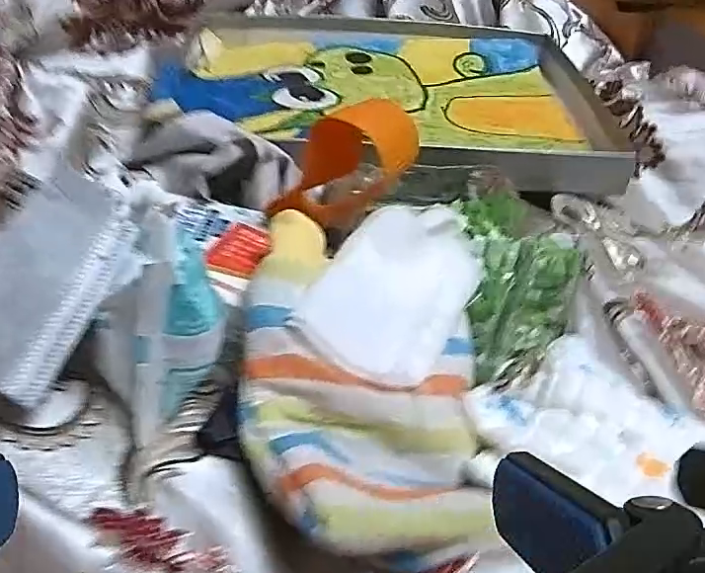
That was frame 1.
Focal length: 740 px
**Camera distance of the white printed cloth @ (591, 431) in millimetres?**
311 mm

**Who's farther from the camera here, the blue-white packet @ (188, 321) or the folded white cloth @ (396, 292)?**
the folded white cloth

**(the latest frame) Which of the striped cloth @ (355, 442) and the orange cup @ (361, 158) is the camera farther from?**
the orange cup

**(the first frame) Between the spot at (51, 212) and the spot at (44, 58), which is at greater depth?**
the spot at (44, 58)

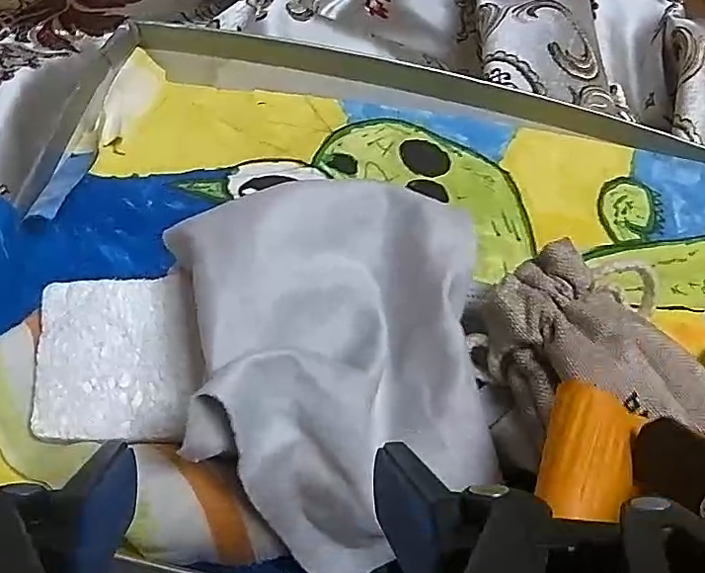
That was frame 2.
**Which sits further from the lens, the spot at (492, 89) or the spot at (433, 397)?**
the spot at (492, 89)

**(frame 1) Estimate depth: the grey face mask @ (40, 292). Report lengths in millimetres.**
257 mm

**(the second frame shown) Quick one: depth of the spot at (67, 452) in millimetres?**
205 mm

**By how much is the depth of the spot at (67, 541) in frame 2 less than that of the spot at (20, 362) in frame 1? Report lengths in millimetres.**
154 mm

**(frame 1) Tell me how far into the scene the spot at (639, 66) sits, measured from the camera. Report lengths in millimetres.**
742 mm

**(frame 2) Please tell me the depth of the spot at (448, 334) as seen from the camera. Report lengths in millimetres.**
223 mm

